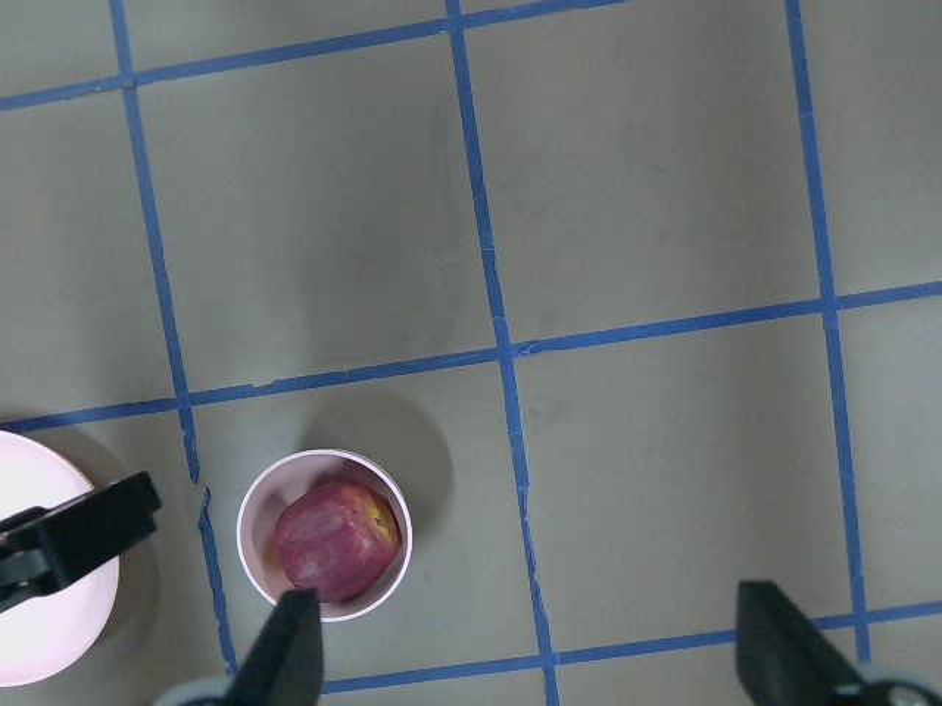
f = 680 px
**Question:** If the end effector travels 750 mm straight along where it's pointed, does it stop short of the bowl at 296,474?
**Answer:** No

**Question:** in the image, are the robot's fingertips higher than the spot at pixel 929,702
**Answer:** Yes

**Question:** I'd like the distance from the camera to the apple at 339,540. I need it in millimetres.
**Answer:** Around 465 mm

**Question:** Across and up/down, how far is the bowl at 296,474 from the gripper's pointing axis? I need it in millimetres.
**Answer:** Left 146 mm and down 66 mm

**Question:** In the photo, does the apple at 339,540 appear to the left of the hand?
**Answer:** Yes

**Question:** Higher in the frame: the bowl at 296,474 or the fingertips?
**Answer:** The bowl at 296,474

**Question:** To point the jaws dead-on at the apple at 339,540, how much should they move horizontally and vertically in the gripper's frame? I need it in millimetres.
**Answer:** Left 106 mm and down 100 mm

